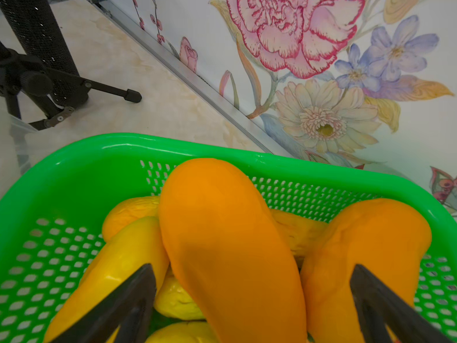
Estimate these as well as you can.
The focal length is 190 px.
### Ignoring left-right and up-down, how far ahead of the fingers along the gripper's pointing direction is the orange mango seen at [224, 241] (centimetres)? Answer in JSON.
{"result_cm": 2.8}

